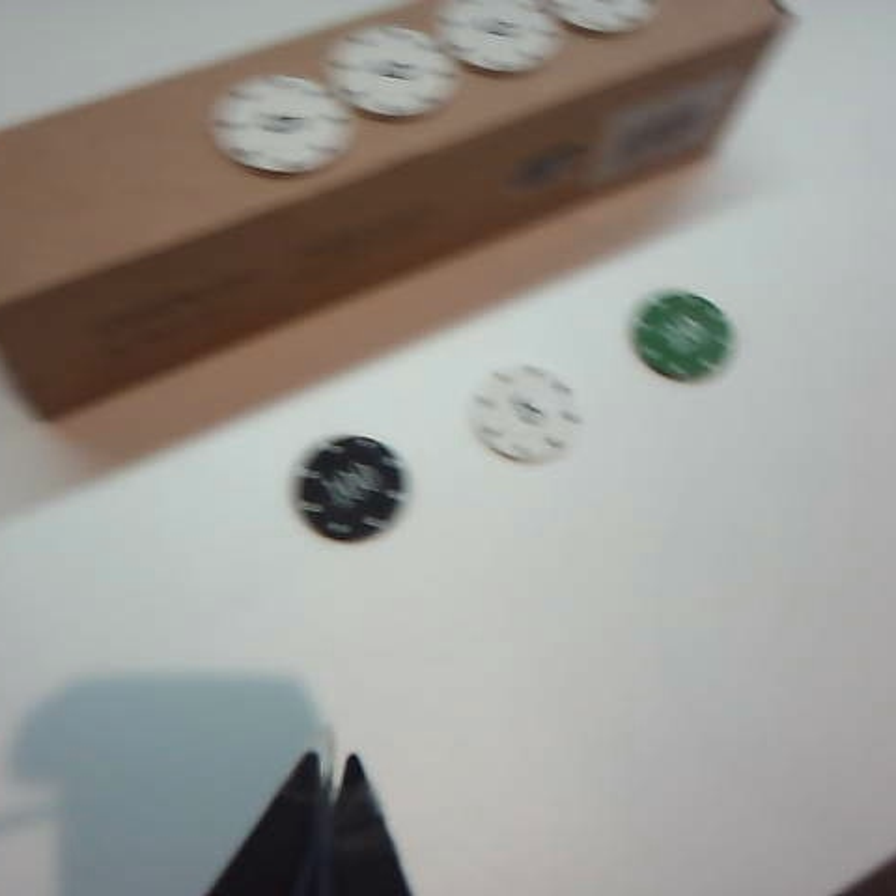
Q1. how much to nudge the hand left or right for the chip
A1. Estimate: 11.2 centimeters right.

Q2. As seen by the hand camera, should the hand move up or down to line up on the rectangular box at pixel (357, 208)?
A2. Shift up, then it points at the rectangular box.

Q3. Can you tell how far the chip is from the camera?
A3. It's 32.7 centimeters away.

